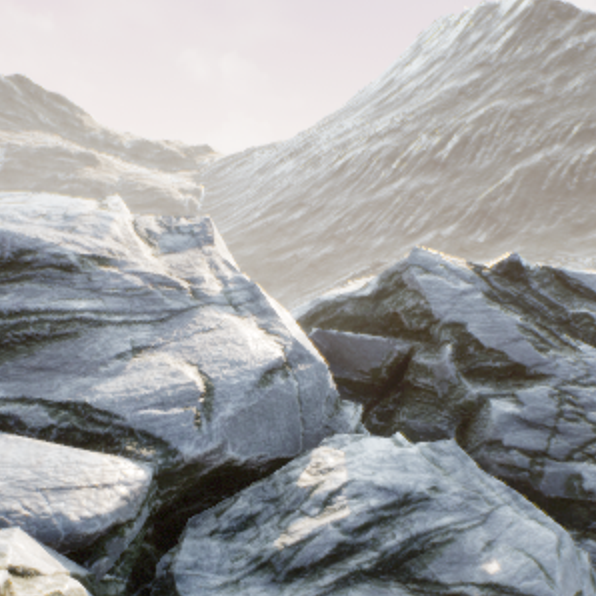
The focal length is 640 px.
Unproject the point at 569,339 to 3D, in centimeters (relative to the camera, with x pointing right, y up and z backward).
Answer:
(674, -117, -1677)

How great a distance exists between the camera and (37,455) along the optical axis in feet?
30.0

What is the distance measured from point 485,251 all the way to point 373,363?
207 feet

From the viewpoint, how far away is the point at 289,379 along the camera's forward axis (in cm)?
1288

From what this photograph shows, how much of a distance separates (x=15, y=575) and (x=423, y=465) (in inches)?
312

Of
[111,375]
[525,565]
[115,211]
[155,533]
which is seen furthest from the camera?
[115,211]

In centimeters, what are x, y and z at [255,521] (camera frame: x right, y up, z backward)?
(-76, -391, -1066)

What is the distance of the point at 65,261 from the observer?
46.4 feet

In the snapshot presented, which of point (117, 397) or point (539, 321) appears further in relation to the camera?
point (539, 321)

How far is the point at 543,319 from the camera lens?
17975 millimetres

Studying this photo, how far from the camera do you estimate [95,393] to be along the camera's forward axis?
11.1 m

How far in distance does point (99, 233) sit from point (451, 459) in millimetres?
9858

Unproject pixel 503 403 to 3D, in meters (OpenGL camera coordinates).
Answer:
(4.62, -2.48, -14.82)

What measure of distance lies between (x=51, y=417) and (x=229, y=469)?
3235 millimetres

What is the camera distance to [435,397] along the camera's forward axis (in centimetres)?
1651

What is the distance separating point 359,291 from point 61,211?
9.34 meters

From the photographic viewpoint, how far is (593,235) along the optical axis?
247 ft

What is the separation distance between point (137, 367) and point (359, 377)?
7309mm

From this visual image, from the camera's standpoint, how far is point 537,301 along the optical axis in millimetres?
18438

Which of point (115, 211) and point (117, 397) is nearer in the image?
point (117, 397)

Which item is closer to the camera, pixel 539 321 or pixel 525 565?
pixel 525 565

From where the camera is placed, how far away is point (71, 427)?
411 inches

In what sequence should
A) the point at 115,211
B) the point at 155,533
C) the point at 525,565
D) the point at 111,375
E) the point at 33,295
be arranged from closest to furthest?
the point at 525,565 → the point at 155,533 → the point at 111,375 → the point at 33,295 → the point at 115,211
